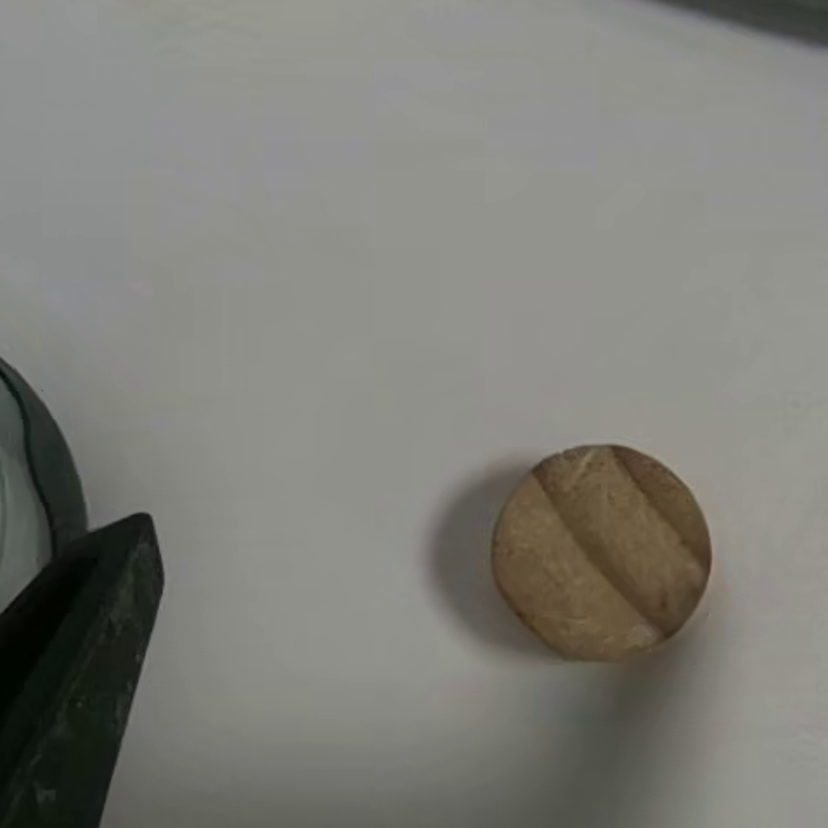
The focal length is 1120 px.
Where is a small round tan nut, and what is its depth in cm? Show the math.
Position in the image: (603, 530)
Endpoints: (526, 476), (678, 628)
Apparent size = √((678 − 526)² + (628 − 476)²) = 215 px
Real size ≈ 3.2 cm
Depth = focal length × real size / apparent size = 1120 × 3.2 / 215 = 16.7 cm
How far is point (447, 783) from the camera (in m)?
0.19
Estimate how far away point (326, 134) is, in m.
0.20
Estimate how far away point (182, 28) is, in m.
0.20
